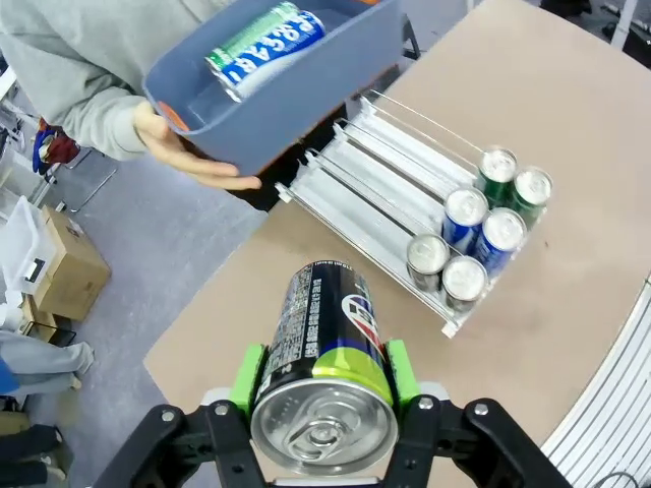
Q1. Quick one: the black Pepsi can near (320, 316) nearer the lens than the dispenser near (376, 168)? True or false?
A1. true

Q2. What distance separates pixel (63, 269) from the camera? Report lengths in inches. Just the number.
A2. 61.8

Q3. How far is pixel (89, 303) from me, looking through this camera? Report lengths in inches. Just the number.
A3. 71.5

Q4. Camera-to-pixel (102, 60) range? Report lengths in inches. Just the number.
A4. 16.1

